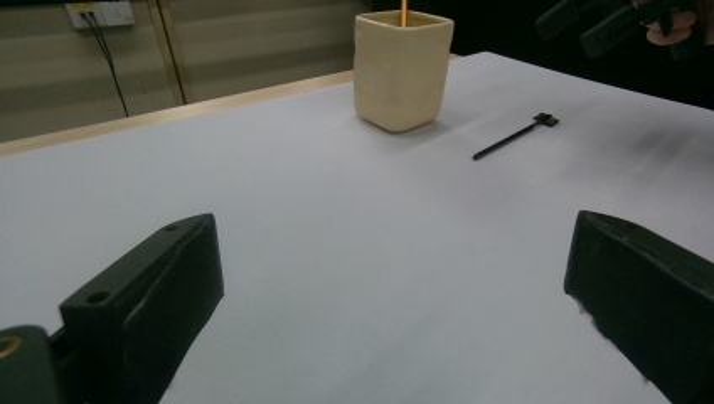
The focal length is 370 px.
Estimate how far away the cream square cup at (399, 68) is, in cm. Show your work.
True size ≈ 10.5 cm
Edge pixels: (392, 132), (404, 28)
Apparent size = √((404 − 392)² + (132 − 28)²) = 105 px
Depth = focal length × true size ÷ apparent size = 370 × 10.5 ÷ 105 = 37.0 cm
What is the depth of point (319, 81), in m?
0.602
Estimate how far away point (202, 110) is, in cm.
49.6
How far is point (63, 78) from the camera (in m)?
1.156
